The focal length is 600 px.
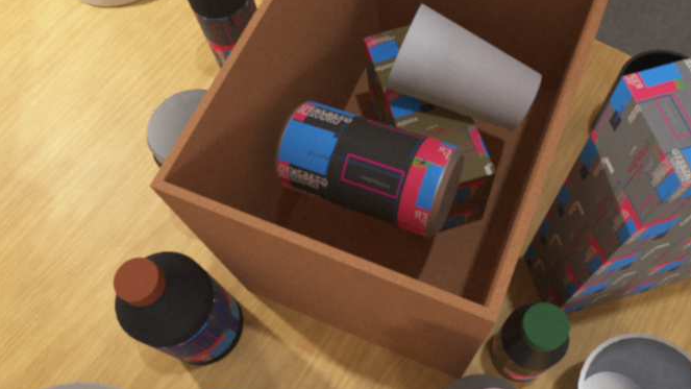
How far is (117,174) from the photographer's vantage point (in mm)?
598

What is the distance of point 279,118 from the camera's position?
1.503 feet

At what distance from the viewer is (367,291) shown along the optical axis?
342 mm

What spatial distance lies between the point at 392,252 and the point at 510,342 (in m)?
0.150

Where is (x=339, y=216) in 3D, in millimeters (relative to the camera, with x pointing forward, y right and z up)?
(553, -6, -20)

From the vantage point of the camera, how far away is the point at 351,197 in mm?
408

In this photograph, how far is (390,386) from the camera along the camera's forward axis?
489mm

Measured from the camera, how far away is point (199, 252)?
0.555 m

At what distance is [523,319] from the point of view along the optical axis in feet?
1.281

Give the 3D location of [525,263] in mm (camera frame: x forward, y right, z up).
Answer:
(521, 159, -61)

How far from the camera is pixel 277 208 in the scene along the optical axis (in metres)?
0.520

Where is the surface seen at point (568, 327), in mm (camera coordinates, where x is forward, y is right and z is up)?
(385, 146, -87)

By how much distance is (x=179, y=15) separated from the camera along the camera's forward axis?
67.5cm
